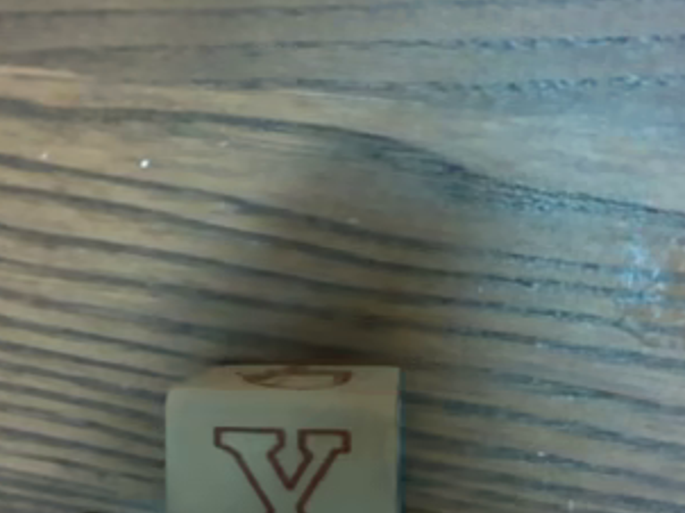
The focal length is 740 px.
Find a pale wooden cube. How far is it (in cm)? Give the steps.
Position in the image: (284, 434)
Opposite edges: (168, 491), (398, 491)
Span in pixels = 398 - 168 = 230 px
Real span ~ 2.9 cm
Distance = focal length * real span / span in pixels = 740 * 2.9 / 230 = 9.3 cm
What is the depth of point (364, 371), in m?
0.12
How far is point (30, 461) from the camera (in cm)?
13.4
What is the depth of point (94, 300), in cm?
13.2
